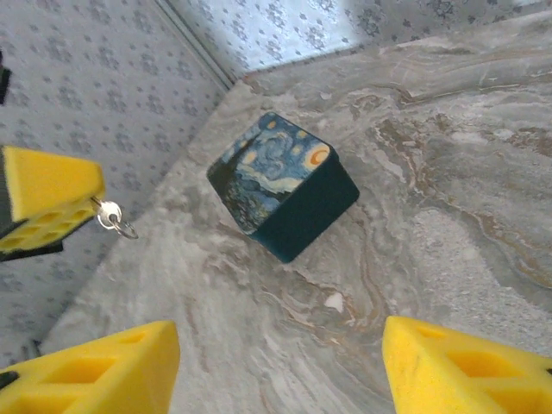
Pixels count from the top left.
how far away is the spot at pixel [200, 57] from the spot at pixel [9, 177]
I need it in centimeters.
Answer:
~72.2 cm
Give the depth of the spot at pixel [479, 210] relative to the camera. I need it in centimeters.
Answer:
~29.5 cm
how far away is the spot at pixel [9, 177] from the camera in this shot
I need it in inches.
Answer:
~6.0 in
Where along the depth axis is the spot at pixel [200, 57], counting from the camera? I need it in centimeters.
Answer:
~78.8 cm
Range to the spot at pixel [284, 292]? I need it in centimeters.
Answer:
~37.0 cm
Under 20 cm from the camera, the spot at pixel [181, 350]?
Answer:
no
